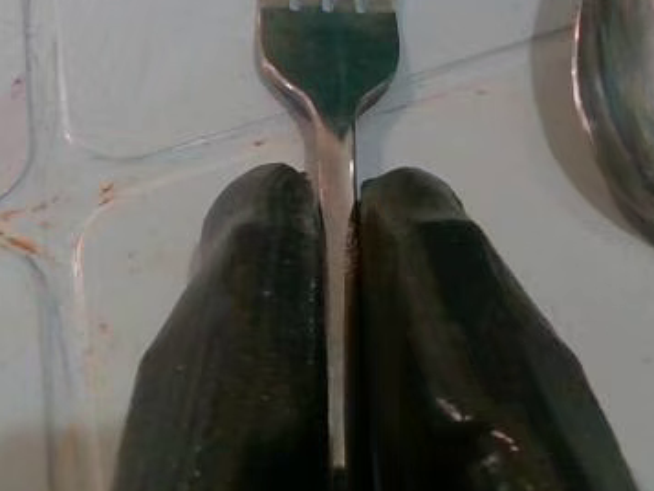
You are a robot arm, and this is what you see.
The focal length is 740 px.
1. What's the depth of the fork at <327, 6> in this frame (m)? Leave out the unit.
0.119
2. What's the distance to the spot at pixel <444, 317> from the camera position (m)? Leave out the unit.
0.068
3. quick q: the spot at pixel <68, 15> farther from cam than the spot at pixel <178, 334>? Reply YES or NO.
YES
